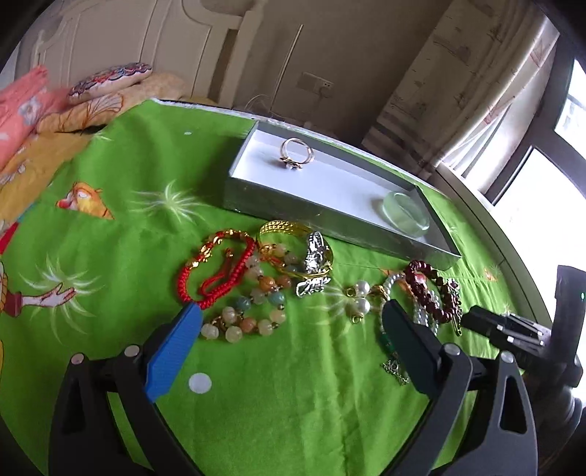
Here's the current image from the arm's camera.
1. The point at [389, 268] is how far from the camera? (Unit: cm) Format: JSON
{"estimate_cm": 21.1}
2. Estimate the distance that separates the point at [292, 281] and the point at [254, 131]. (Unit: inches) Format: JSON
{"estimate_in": 8.8}
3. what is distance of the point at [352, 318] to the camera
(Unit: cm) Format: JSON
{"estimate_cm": 15.3}
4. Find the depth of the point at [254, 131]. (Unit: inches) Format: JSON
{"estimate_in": 11.0}
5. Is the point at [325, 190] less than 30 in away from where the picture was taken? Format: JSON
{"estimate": true}
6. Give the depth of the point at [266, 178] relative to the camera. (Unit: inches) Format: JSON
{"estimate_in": 9.3}
